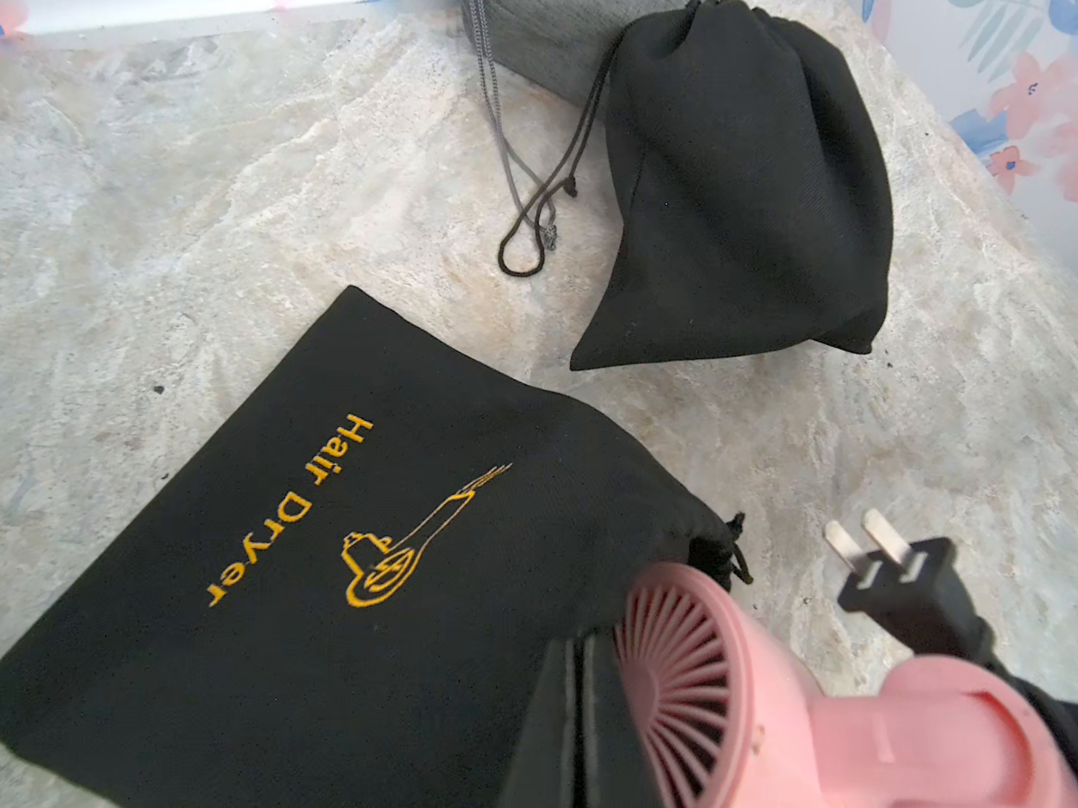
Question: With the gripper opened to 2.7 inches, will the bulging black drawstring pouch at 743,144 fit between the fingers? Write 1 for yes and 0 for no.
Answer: 0

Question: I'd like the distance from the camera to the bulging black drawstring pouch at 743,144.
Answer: 245 millimetres

